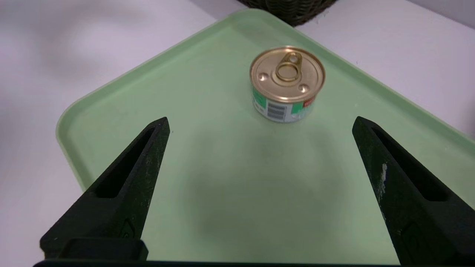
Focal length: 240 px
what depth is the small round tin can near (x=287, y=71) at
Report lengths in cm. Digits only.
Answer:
21.8
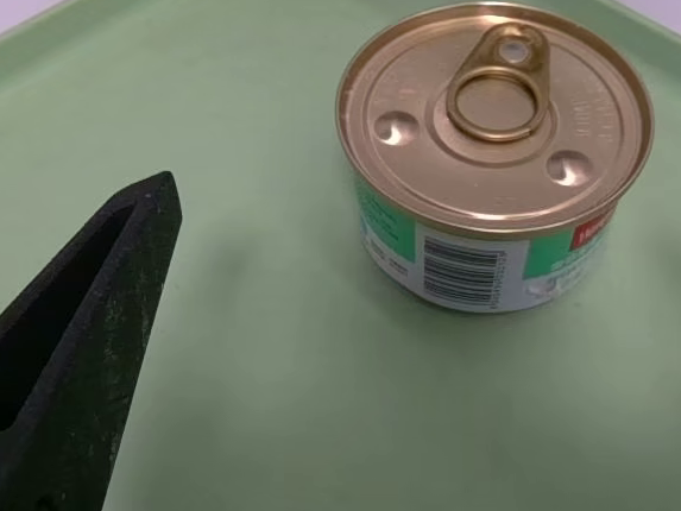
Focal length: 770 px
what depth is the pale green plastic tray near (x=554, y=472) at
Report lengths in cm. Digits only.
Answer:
15.4
